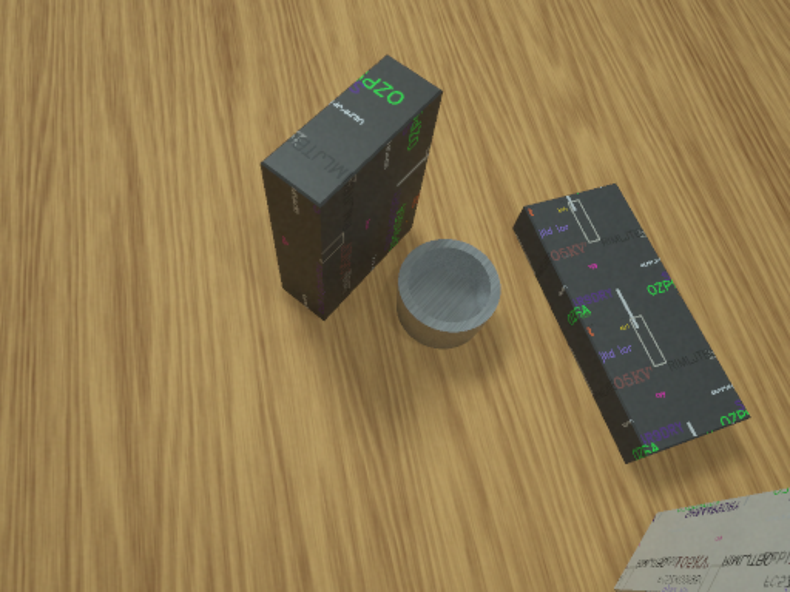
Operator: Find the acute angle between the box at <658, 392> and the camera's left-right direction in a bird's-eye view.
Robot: About 71 deg.
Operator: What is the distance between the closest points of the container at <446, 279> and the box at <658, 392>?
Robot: About 1.1 inches.
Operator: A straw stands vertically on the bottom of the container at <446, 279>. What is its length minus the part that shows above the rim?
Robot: About 0.8 inches.
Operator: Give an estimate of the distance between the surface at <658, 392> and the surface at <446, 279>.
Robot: About 4.0 inches.
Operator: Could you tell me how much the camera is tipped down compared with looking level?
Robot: About 65 deg.
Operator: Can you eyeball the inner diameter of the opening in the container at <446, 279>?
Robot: About 1.4 inches.
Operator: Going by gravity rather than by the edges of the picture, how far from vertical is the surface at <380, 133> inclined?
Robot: About 89 deg.
